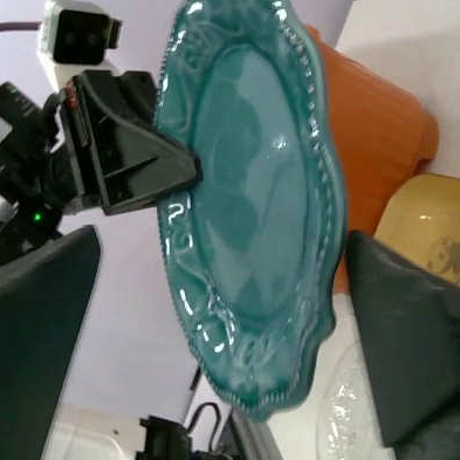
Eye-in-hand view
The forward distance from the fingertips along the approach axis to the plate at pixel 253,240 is 1.6 inches.
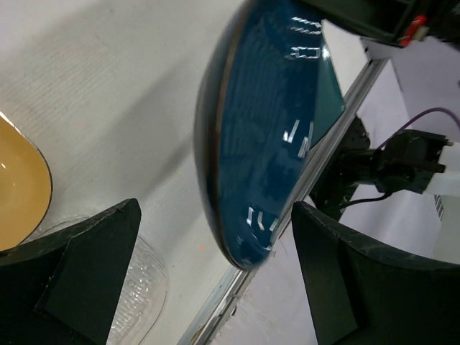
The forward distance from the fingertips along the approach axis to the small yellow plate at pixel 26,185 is 1.8 inches.
